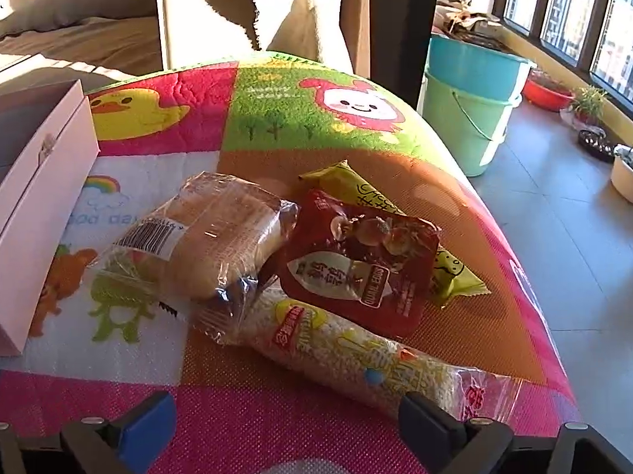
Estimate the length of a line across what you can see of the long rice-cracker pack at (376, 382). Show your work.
True size: about 2.8 cm
Endpoints: (368, 405), (393, 341)
Apparent size = sqrt((393 - 368)^2 + (405 - 341)^2) = 69 px
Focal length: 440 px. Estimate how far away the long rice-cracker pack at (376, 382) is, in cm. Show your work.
Distance = focal length * true size / apparent size = 440 * 2.8 / 69 = 17.9 cm
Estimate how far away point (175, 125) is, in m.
0.35
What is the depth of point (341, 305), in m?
0.21
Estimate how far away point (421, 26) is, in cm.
103.5
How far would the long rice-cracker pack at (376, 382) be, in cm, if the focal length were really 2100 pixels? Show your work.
Distance = focal length * true size / apparent size = 2100 * 2.8 / 69 = 85.2 cm
